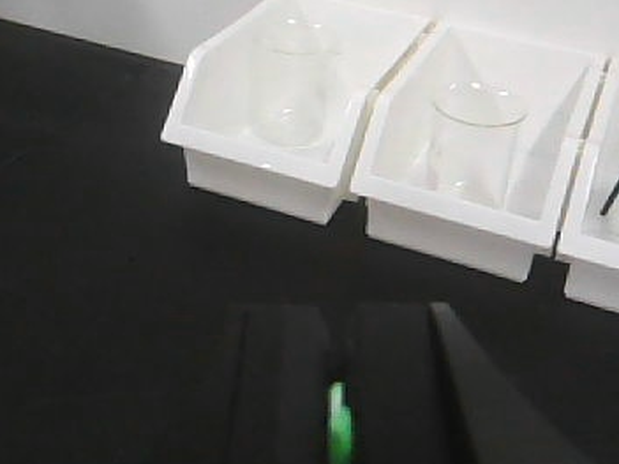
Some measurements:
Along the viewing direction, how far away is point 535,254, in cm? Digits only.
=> 69.6
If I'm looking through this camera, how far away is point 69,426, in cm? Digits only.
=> 53.2
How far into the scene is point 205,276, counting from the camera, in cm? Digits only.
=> 65.0
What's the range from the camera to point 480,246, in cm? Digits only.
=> 65.8
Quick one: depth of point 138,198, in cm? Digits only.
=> 72.4
